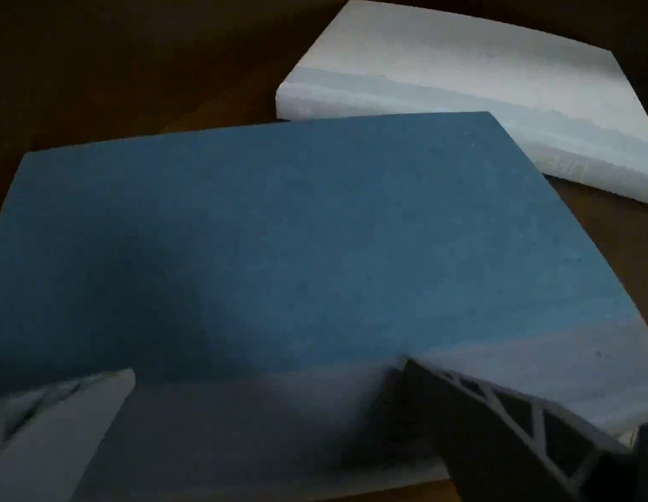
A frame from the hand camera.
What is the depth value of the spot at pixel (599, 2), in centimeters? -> roughly 32.2cm
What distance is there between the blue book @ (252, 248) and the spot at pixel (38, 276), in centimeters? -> roughly 8.0cm
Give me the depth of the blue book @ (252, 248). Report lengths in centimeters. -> roughly 14.9cm
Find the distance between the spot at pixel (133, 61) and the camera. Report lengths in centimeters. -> roughly 21.3cm
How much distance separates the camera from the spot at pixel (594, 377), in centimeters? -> roughly 12.5cm
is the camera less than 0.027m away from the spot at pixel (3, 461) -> no
